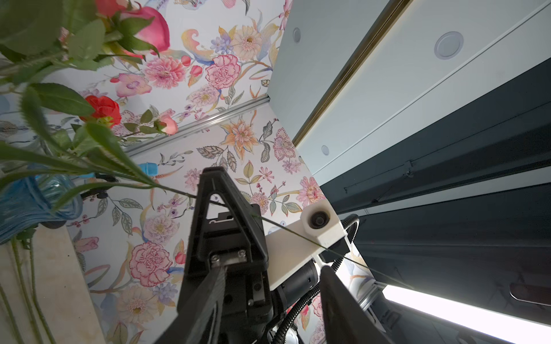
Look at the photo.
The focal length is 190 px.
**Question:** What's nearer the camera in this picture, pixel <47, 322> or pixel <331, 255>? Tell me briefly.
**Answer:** Closer: pixel <331, 255>

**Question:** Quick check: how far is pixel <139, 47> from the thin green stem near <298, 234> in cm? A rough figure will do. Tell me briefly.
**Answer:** Approximately 26 cm.

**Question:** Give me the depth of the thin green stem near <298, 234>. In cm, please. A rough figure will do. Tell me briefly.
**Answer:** 18 cm.

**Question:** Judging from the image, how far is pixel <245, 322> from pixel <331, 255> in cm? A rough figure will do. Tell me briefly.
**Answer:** Roughly 9 cm.

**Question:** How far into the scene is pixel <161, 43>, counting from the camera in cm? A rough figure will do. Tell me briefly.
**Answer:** Roughly 24 cm from the viewpoint.

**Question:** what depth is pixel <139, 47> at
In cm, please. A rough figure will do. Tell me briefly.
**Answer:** I'd say 22 cm.

